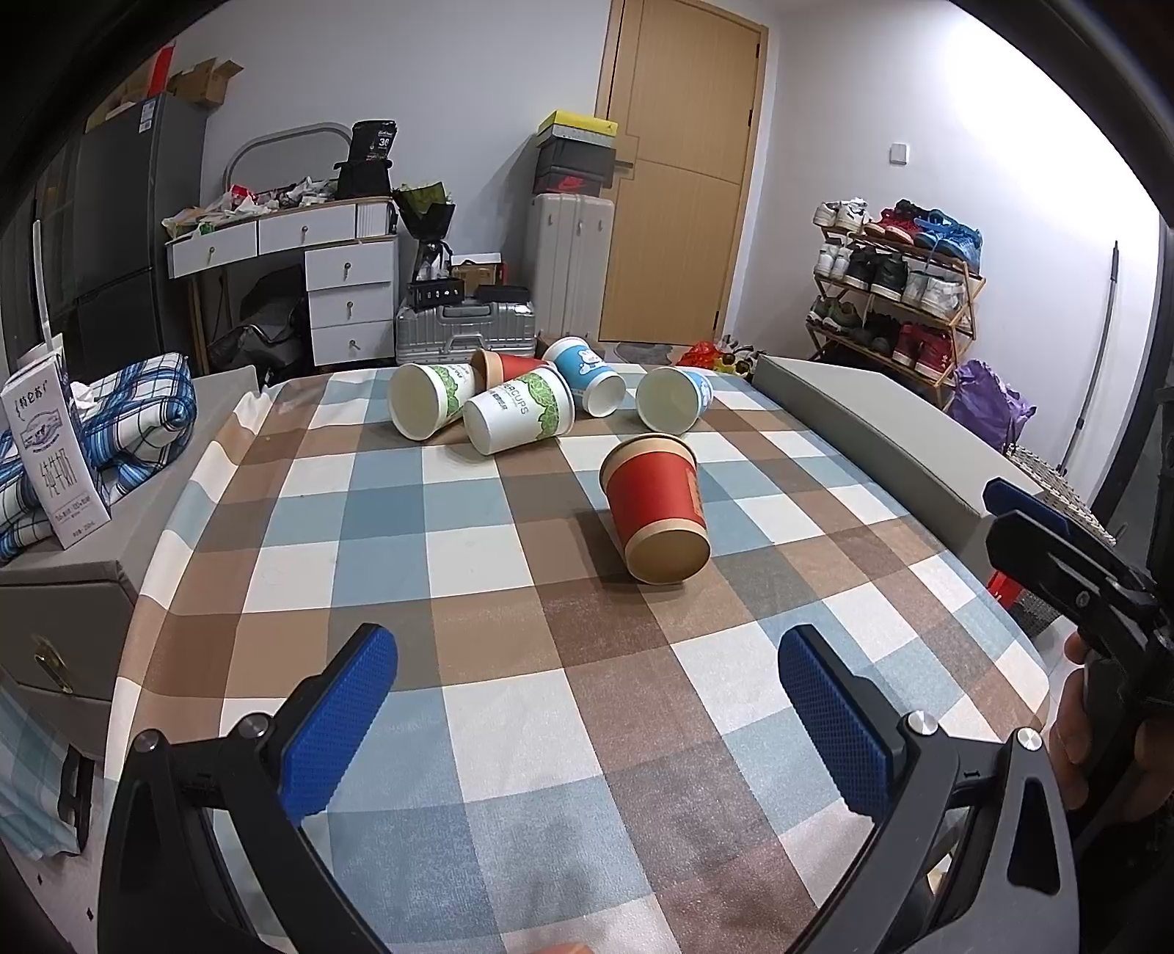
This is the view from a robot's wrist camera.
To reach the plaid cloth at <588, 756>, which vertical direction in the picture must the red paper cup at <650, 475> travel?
down
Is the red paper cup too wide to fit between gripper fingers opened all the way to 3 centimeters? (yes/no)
yes
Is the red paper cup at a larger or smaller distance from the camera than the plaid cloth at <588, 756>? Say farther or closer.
farther
